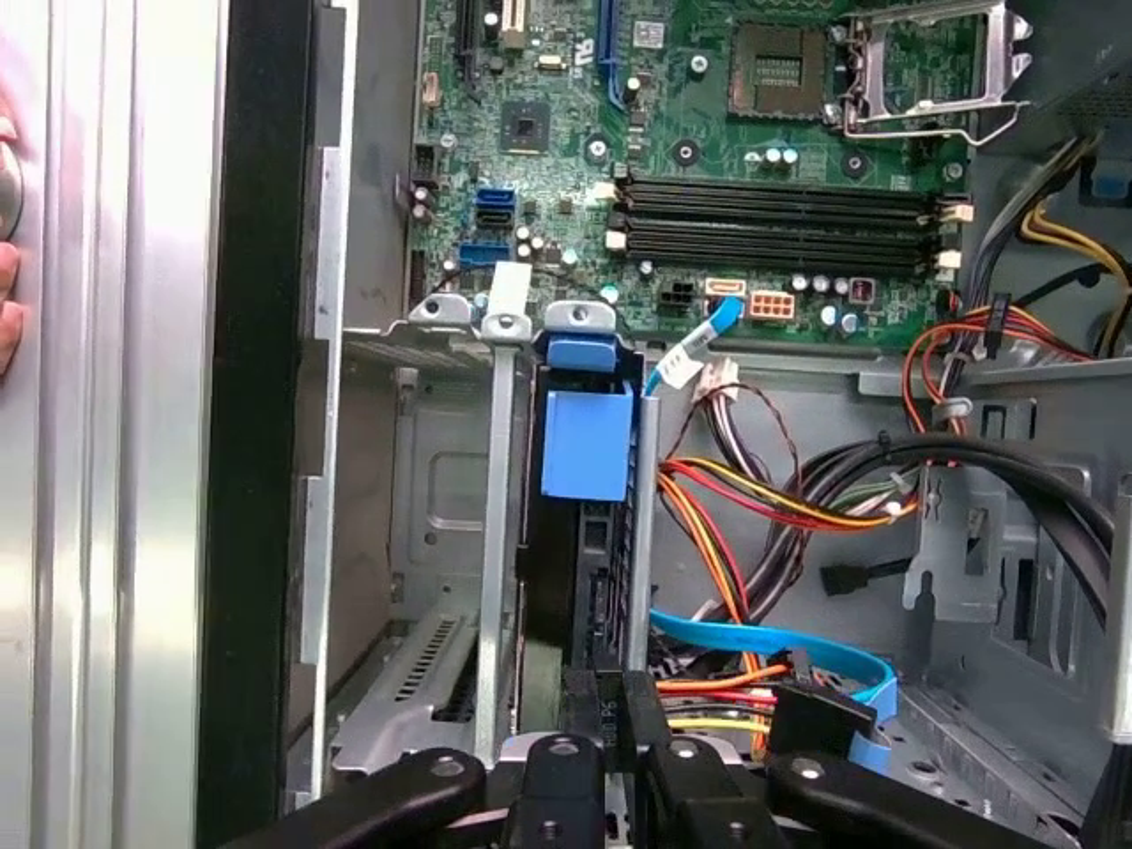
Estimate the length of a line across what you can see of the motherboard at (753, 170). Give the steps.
Real span ≈ 24.3 cm
Edge pixels: (413, 162), (965, 176)
Span in pixels = √((965 - 413)² + (176 - 162)²) = 552 px
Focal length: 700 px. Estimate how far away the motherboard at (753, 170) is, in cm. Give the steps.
Depth = focal length × real span / span in pixels = 700 × 24.3 / 552 = 30.8 cm
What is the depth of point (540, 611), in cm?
17.8
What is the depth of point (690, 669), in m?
0.259
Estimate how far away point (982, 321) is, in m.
0.281
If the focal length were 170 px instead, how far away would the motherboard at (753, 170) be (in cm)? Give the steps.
Depth = focal length × real span / span in pixels = 170 × 24.3 / 552 = 7.5 cm
